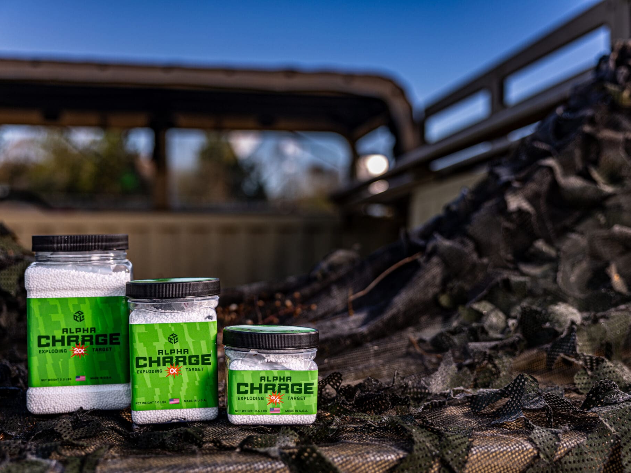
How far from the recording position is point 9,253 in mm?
1051

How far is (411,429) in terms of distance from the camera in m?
0.59

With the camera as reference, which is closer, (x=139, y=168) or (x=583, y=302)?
(x=583, y=302)

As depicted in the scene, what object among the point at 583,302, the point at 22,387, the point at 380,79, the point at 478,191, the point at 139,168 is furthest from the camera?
the point at 139,168

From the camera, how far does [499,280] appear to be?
984 millimetres

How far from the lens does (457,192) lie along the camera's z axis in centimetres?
165

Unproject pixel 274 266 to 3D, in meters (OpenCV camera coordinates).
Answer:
(-0.17, 0.13, 2.38)

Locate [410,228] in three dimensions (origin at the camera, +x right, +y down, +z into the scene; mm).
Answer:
(341, -28, 2018)

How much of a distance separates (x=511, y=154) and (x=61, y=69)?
169 centimetres

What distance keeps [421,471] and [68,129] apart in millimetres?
2632

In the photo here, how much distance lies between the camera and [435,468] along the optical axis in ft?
1.84

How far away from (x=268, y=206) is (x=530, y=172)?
2313 millimetres

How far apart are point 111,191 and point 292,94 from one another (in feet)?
42.4

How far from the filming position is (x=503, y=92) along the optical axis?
172 centimetres

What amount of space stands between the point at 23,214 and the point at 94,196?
11228mm

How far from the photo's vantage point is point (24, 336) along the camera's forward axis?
0.99 m

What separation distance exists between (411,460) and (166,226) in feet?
6.33

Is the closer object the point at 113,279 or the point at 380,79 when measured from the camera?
the point at 113,279

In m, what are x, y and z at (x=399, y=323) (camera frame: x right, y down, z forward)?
(0.15, 0.15, 0.99)

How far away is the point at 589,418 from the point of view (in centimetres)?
67

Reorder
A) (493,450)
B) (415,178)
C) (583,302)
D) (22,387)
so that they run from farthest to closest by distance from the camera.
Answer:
(415,178)
(583,302)
(22,387)
(493,450)

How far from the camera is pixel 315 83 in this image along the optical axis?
2.24 meters
